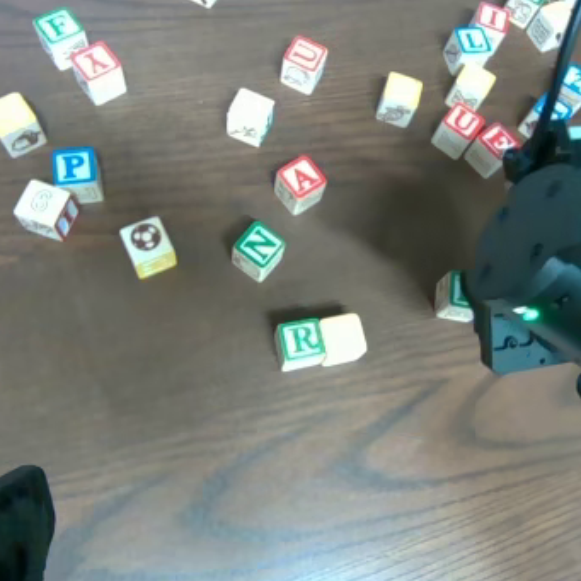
Q: After a horizontal mirror of the image, is the pale yellow cube seen at column 339, row 327 found to the right or left of the pale yellow-faced cube seen at column 7, row 113?
A: Left.
Q: If you index the photo as a matrix with rows counted from the top, does the pale yellow-faced cube seen at column 7, row 113 sit in an earlier row than the pale yellow cube seen at column 339, row 327?
A: Yes.
Q: For an observer opposite the camera and looking at it, does the pale yellow cube seen at column 339, row 327 appear to the left of the pale yellow-faced cube seen at column 7, row 113?
A: Yes.
